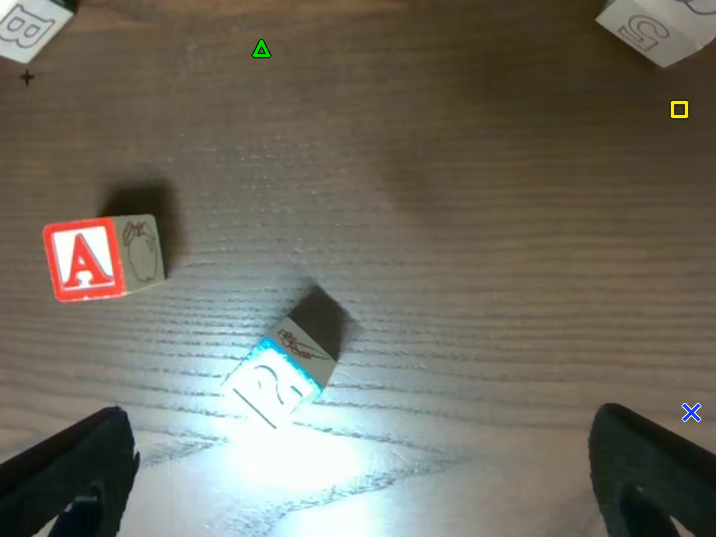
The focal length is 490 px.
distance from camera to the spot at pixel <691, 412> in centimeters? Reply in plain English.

About 19.0 cm from the camera.

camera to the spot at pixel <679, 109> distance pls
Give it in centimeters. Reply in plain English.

It's 17.5 cm away.

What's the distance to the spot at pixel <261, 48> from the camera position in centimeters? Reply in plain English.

The spot at pixel <261, 48> sits about 18.9 cm away.

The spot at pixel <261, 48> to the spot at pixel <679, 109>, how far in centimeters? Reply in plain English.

About 15.8 cm.

